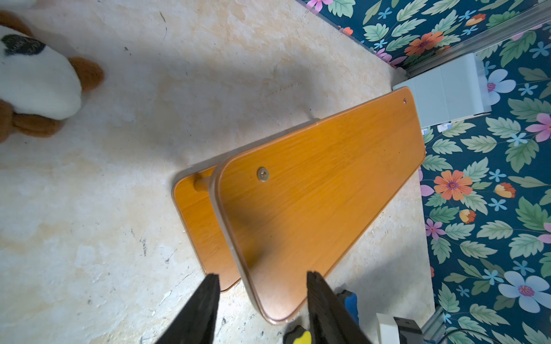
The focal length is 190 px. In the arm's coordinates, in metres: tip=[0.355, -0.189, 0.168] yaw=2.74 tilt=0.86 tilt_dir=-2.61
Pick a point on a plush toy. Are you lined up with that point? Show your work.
Plush toy: at (44, 80)
Going straight down, the gripper lands at: (258, 277)
Error right in the image ≈ -0.124 m
Error up in the image ≈ 0.125 m
Image right, in the arm's axes = (cos(yaw), sin(yaw)) = (cos(2.74), sin(2.74)) = (-0.920, 0.391)
Image up, in the arm's axes = (-sin(yaw), cos(yaw)) = (-0.391, -0.920)
Move = error right · image right + error up · image up = -0.124 · (-0.920, 0.391) + 0.125 · (-0.391, -0.920) = (0.065, -0.163) m
Target = tip + move = (0.355, -0.189) + (0.065, -0.163) = (0.420, -0.352) m
Length of the move = √(0.065² + (-0.163)²) = 0.175 m
Lined up (within 0.02 m)? 0.175 ≥ 0.02, so no
